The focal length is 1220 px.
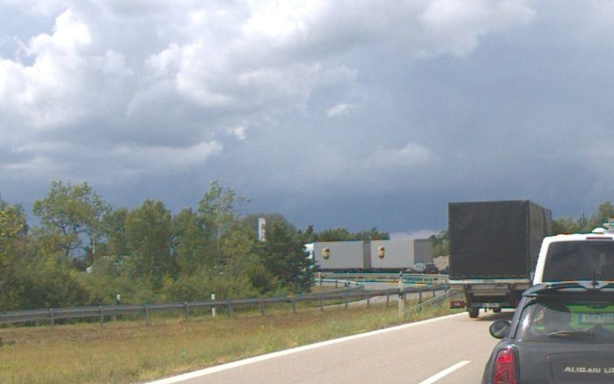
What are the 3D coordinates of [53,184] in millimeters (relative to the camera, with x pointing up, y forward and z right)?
(356, 79752, -15797)

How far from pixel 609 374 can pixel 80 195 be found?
72.6 meters

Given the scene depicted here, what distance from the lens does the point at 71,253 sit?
259ft

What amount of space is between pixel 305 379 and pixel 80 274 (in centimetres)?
5831

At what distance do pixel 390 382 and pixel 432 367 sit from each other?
104 inches

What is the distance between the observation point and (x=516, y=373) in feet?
28.5

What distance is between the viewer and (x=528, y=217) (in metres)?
33.6

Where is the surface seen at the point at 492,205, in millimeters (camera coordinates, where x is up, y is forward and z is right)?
(-353, 33833, 5181)

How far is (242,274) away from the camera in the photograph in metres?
79.9

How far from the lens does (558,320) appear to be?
8.70 meters

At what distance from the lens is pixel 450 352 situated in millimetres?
21911

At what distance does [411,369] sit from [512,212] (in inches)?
625

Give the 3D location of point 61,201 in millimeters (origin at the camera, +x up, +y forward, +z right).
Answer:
(-636, 78591, -15100)

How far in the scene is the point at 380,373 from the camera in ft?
59.0

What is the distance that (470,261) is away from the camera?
33.9 metres

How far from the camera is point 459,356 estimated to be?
21391mm
